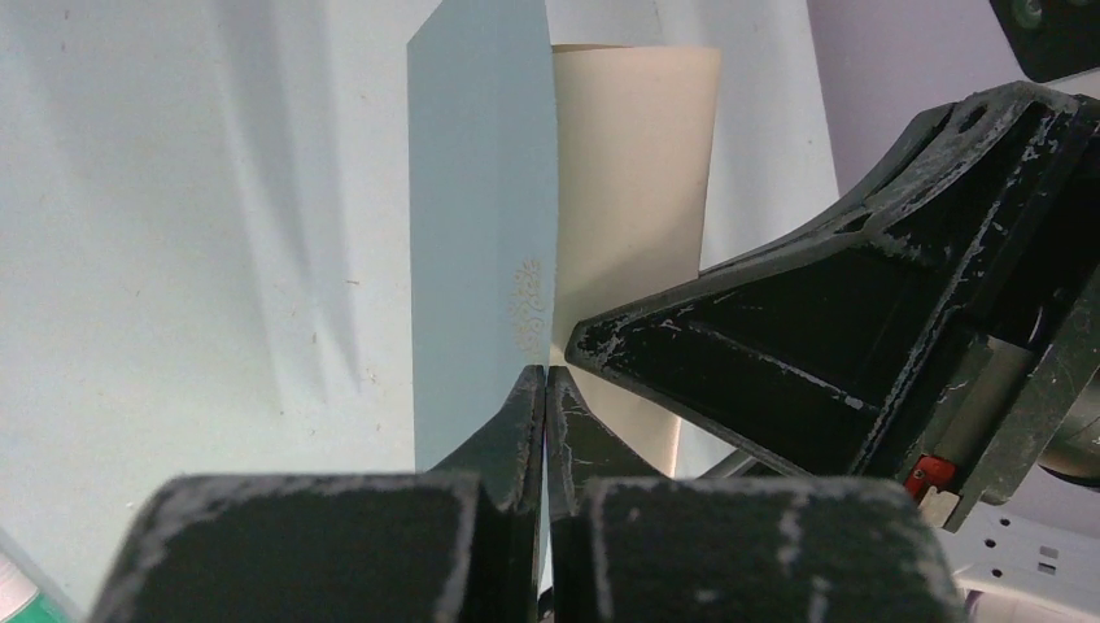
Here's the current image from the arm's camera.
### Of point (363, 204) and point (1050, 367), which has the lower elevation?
point (363, 204)

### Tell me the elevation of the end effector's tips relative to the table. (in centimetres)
roughly 20.1 cm

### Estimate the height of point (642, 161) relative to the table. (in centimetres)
roughly 21.9 cm

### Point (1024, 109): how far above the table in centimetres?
roughly 28.8 cm

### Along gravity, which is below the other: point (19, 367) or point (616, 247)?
point (19, 367)

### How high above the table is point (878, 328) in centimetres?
roughly 26.1 cm

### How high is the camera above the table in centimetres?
roughly 32.3 cm

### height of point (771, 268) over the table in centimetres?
roughly 24.2 cm

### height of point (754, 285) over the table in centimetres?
roughly 23.8 cm

